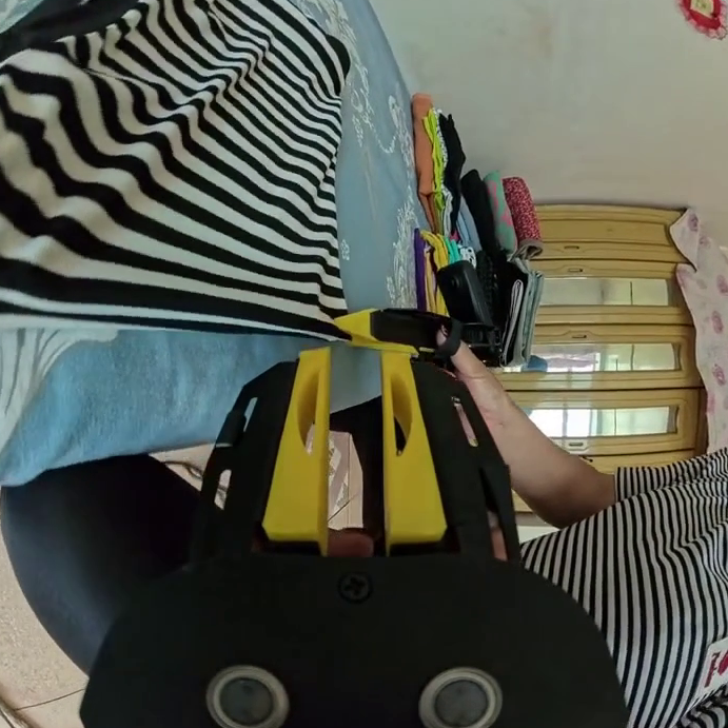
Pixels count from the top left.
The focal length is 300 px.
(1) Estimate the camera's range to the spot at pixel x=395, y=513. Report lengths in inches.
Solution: That's 2.6 in.
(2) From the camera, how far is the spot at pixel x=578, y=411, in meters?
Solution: Roughly 1.575 m.
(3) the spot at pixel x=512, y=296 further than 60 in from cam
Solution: No.
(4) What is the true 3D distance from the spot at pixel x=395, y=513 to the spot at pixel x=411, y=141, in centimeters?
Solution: Roughly 102.4 cm.
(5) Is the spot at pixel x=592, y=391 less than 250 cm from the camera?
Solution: Yes.
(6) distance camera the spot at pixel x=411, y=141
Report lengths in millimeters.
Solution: Around 771 mm.
